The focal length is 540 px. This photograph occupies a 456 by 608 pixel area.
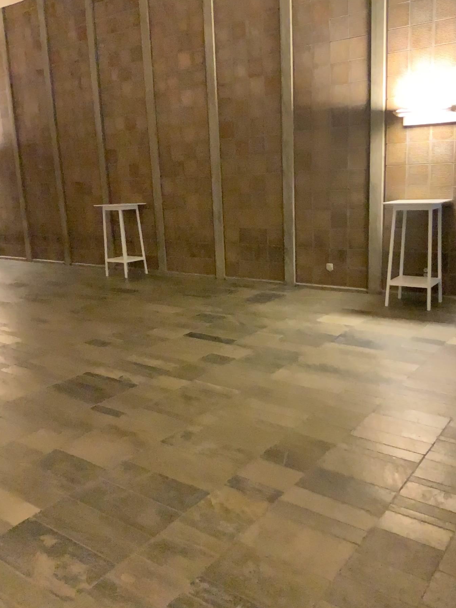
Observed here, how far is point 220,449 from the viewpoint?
3.11 meters

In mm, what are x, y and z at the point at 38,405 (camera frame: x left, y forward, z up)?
(1317, 3812, -710)

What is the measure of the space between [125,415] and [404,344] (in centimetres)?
258

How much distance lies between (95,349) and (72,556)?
2.75 meters

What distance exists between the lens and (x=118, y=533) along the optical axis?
2.42 meters

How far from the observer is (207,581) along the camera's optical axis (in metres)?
2.09

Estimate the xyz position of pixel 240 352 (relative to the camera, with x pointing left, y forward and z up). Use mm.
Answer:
(-113, 4783, -425)

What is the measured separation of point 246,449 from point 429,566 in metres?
1.19

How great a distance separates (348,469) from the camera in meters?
2.85

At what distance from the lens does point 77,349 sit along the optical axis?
4.90 meters

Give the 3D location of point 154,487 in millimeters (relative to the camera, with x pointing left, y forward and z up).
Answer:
(372, 2759, -923)

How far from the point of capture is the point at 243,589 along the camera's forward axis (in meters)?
2.05

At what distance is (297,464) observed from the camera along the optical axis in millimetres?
2913

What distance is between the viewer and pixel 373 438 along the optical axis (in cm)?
315

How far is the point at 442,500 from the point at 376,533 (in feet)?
1.40

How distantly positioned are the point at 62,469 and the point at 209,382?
142 cm

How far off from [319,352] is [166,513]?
2.47 m

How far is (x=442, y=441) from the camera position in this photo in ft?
10.1
